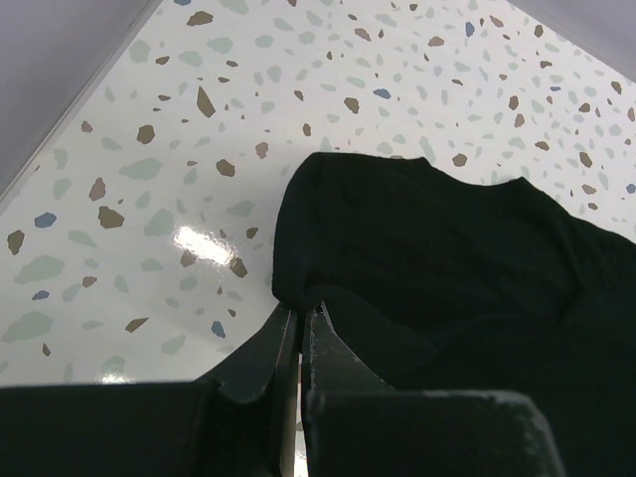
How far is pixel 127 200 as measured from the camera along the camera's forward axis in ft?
1.082

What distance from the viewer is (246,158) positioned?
1.189 ft

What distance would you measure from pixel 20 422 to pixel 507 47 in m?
0.562

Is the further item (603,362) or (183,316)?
(603,362)

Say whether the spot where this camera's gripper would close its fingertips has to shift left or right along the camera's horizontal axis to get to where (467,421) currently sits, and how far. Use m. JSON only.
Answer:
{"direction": "right", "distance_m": 0.020}

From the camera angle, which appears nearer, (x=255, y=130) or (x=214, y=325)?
(x=214, y=325)

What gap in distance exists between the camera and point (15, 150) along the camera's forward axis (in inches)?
12.64

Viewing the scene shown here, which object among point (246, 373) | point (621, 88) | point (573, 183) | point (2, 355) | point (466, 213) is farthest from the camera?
point (621, 88)

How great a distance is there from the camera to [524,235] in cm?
40.7

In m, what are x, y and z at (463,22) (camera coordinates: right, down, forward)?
(0.167, -0.263, 0.459)

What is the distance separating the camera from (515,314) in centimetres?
39.1

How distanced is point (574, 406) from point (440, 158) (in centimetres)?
28.3

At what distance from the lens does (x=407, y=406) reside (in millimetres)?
32

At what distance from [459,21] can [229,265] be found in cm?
39.4

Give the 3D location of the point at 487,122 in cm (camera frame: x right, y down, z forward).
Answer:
(18.5, -13.5, 43.8)

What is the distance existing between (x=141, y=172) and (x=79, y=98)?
0.284 ft

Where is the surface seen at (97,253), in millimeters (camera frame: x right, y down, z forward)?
(-186, 10, 316)

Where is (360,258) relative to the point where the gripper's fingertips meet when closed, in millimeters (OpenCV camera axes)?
(41, -9, 208)

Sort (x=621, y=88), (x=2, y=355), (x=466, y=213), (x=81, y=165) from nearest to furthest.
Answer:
(x=2, y=355), (x=81, y=165), (x=466, y=213), (x=621, y=88)

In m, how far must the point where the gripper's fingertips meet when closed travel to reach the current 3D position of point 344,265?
0.203

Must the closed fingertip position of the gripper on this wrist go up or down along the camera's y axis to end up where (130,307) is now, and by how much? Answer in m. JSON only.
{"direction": "down", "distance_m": 0.029}

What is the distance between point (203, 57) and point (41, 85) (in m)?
0.139

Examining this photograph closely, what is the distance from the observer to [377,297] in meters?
0.355

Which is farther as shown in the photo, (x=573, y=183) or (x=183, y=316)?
(x=573, y=183)

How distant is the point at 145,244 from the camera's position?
32.6 cm

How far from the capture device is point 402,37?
433 millimetres

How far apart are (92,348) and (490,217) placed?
0.387 m
